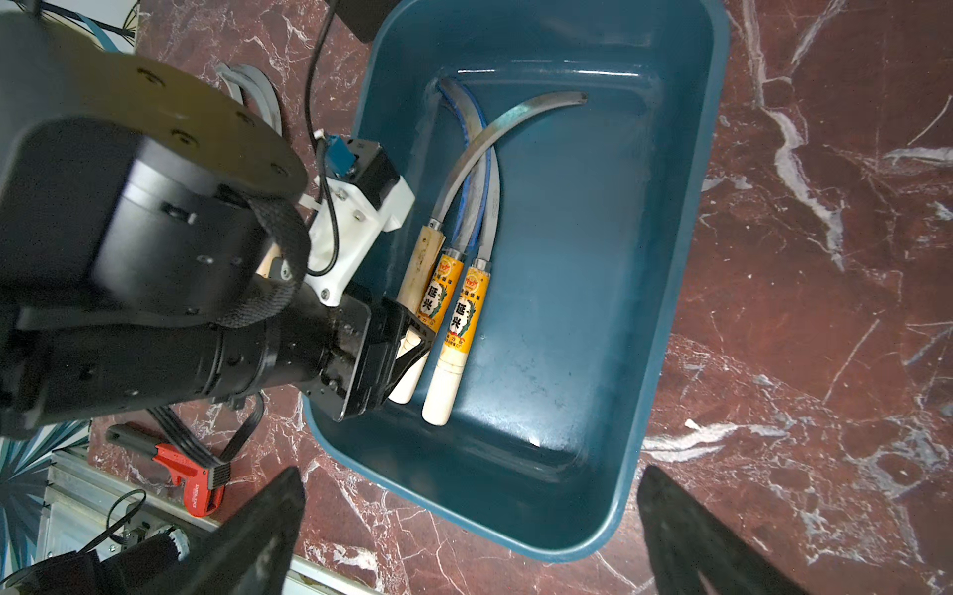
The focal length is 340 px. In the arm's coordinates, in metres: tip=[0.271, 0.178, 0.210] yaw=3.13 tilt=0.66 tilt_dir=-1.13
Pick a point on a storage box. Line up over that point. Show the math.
Storage box: at (577, 309)
Spot straight below the gripper: (544, 388)
Gap right in the image ≈ 0.027 m
Gap up in the image ≈ 0.060 m
Image right, in the arm's axes = (cos(yaw), sin(yaw)) = (cos(3.13), sin(3.13)) = (-1.000, 0.012)
Image up, in the arm's axes = (-sin(yaw), cos(yaw)) = (-0.012, -1.000)
Move = gap right × image right + gap up × image up = 0.027 × (-1.000, 0.012) + 0.060 × (-0.012, -1.000) = (-0.028, -0.060) m
Target = tip + move = (0.271, 0.178) + (-0.028, -0.060) = (0.243, 0.118) m
Distance to move = √((-0.028)² + (-0.060)²) = 0.066 m
Lined up before moving (within 0.02 m)? 0.066 ≥ 0.02, so no
